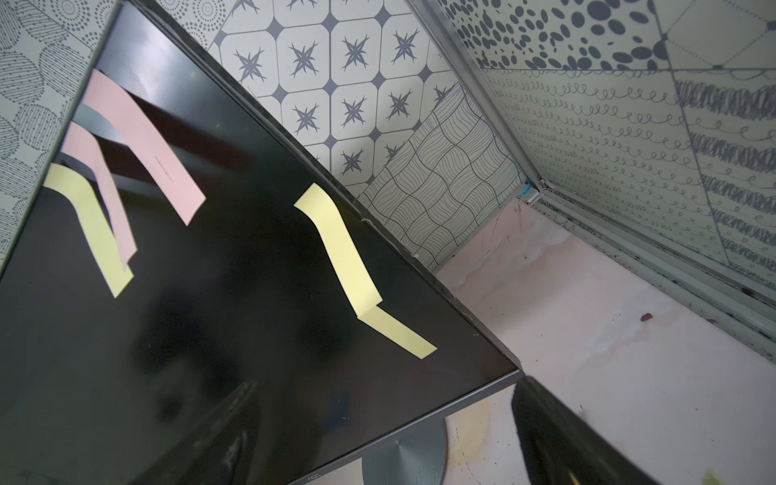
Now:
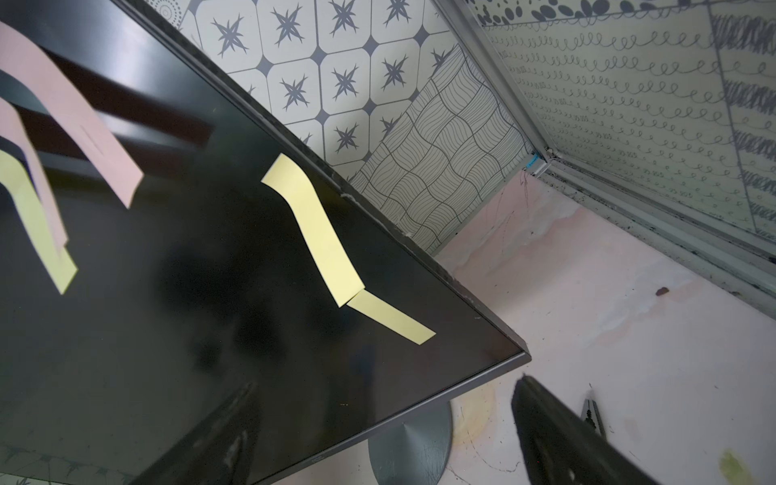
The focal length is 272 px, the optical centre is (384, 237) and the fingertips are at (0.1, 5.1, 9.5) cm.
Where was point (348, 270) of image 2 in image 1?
[368, 286]
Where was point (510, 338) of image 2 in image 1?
[505, 356]
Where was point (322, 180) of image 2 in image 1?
[346, 207]
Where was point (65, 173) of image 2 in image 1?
[128, 192]
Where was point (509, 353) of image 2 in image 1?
[504, 370]
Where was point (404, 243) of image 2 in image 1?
[413, 263]
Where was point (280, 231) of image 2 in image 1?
[302, 250]
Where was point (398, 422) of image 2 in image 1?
[393, 440]
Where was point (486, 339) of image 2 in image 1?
[481, 357]
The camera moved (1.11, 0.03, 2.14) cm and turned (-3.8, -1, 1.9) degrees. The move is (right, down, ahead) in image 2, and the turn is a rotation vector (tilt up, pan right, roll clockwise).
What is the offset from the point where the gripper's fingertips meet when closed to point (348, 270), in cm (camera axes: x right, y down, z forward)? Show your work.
In image 1: (368, 286)
Lens distortion: small
Without the rotation = (368, 286) rotated by (3.8, 1, -1.9) degrees = (374, 268)
Shift in x = 374 - 348 = 26 px
Pixels from centre = 374 - 384 = -10 px
Depth = (focal length × move right - pixels from centre × move ahead) / shift = (272 × 1.11 - (-10) × 2.14) / 26 = (301.92 - (-21.4)) / 26 = 323.32 / 26 = 12.4 cm
Right of the camera = (x - centre x) × depth / focal length = (348 - 384) × 12.4 / 272 = -1.6 cm
Down from the camera = (y - centre y) × depth / focal length = (270 - 237) × 12.4 / 272 = 1.5 cm
From the fingertips = (right, down, depth) - fingertips = (-1.6, 1.5, 12.4) - (0.1, 5.1, 9.5) = (-1.7, -3.6, 2.9) cm
Between the fingers? no
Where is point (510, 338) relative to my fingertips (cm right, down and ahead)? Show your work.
In image 1: (505, 356)
Lens distortion: small
Without the rotation = (505, 356) rotated by (3.8, 1, -1.9) degrees = (511, 332)
Shift in y = 332 - 338 = -6 px, too small to triangulate
Depth by eye ≈ 22.7 cm
Right of the camera ≈ 10.6 cm
Down from the camera ≈ 7.9 cm
From the fingertips = (right, down, depth) - fingertips = (10.6, 7.9, 22.7) - (0.1, 5.1, 9.5) = (10.5, 2.8, 13.2) cm
Between the fingers? no
